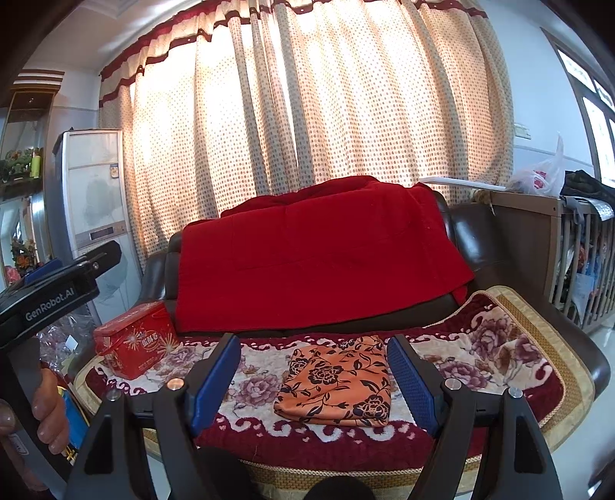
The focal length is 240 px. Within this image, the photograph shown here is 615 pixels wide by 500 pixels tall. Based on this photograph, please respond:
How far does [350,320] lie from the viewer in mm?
807

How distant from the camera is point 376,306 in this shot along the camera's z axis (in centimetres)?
79.2

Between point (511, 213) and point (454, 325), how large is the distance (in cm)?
56.2

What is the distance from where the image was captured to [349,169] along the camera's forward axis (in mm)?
1088

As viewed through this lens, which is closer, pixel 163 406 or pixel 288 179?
pixel 163 406

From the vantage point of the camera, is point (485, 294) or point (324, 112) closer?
point (485, 294)

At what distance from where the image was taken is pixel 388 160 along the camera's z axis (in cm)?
106.2

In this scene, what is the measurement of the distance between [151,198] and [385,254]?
4.754 ft

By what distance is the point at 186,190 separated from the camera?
121.1cm

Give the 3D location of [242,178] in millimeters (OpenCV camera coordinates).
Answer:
(-379, -499, 1179)

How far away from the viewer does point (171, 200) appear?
4.050 feet

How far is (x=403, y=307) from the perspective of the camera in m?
0.77

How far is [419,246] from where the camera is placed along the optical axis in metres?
0.79

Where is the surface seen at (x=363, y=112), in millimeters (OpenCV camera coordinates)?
(266, -813, 997)

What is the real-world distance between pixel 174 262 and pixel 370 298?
0.99m

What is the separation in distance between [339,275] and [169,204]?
3.782 ft

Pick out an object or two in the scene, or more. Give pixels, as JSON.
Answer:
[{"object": "sofa mat", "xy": [511, 369]}]

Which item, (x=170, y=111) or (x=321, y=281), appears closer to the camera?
(x=321, y=281)
